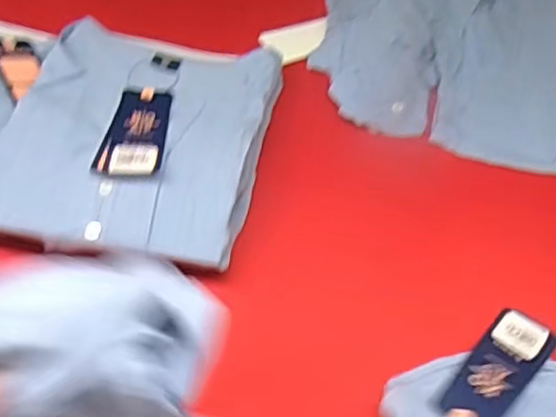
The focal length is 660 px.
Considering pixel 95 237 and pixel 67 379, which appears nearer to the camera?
pixel 67 379

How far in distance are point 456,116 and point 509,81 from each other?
0.08m

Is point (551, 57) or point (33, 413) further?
point (551, 57)

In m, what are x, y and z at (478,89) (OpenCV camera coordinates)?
(0.204, -0.121, 0.668)

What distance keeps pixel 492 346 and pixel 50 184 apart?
373 millimetres

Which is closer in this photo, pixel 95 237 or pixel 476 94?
pixel 95 237

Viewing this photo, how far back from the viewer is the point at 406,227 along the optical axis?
1.951 feet

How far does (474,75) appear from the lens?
679mm

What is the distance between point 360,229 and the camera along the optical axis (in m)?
0.59

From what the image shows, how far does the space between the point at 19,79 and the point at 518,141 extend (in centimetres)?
47.4

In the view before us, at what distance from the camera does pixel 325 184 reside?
0.61 metres

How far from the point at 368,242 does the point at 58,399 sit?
14.84 inches

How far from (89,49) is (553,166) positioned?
0.45 m

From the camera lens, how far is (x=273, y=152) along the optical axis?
620 mm

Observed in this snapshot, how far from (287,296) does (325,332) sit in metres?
0.04

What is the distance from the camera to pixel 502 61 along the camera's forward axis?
0.70 metres

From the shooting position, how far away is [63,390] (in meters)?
0.25

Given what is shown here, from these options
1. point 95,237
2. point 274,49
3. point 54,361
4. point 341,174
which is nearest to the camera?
point 54,361

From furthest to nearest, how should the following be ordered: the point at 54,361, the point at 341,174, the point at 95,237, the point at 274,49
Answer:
the point at 274,49
the point at 341,174
the point at 95,237
the point at 54,361

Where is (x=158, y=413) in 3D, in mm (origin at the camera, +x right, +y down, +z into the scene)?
(-47, 81, 262)

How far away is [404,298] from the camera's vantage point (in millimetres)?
573

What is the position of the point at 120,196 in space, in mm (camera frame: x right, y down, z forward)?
(-125, -9, 535)

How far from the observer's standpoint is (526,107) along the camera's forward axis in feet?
2.15
